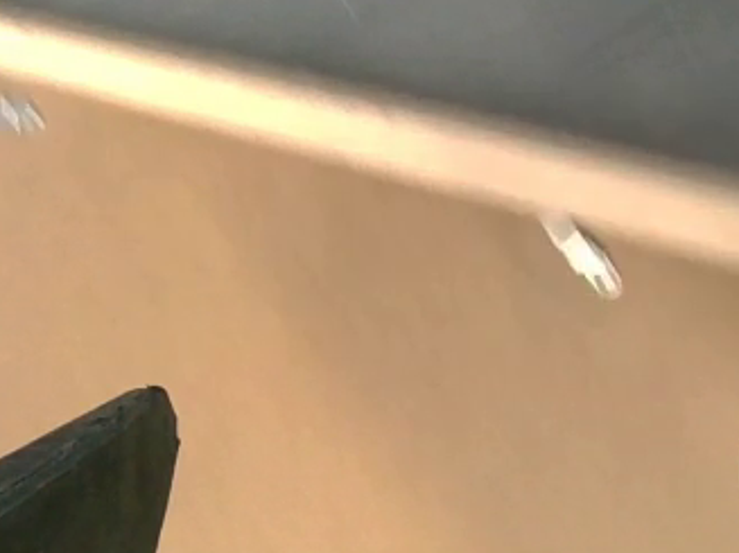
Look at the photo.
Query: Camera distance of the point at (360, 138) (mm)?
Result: 268 mm.
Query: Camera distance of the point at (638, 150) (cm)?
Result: 23.3 cm.
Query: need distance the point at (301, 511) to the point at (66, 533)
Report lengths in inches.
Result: 8.3 in.
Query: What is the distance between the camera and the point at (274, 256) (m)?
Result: 0.299 m.
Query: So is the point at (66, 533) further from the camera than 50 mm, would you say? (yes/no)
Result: Yes.
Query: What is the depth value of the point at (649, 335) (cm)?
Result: 24.3 cm.
